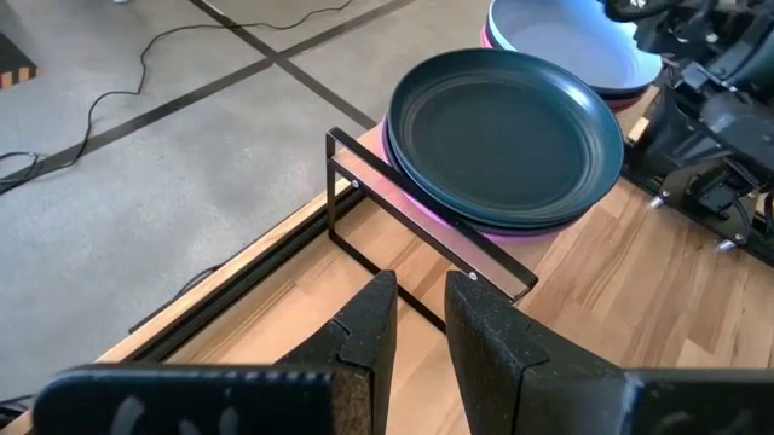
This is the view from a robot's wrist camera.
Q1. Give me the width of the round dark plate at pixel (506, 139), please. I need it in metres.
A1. Something like 0.20 metres.

